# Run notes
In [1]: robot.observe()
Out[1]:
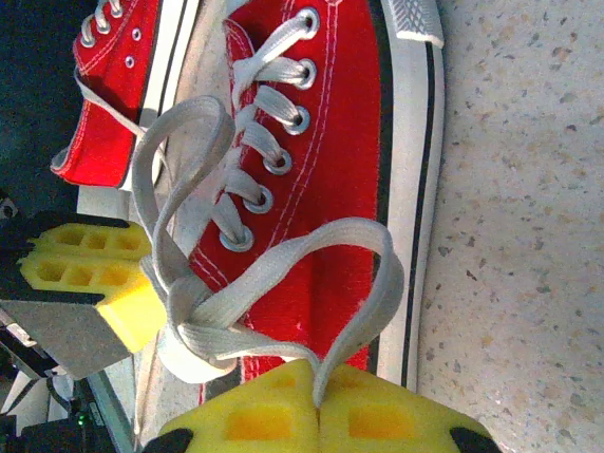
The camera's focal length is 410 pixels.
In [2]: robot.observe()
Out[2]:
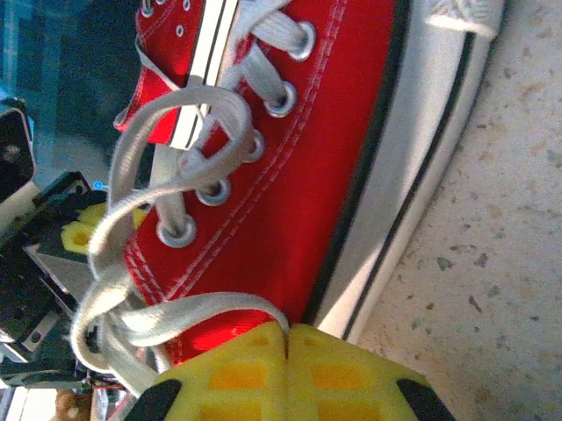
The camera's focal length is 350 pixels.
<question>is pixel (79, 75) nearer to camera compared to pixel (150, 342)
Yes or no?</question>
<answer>no</answer>
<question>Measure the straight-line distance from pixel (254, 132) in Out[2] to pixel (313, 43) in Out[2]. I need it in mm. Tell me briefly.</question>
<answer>About 26 mm, straight-line.</answer>
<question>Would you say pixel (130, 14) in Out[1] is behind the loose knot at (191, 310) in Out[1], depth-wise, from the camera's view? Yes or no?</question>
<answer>yes</answer>
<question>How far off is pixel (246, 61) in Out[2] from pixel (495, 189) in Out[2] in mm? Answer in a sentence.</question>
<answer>My estimate is 72 mm.</answer>
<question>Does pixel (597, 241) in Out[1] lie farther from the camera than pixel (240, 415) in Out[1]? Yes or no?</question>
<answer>yes</answer>
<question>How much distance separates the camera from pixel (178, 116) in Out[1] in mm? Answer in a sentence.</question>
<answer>The camera is 125 mm from pixel (178, 116) in Out[1].</answer>
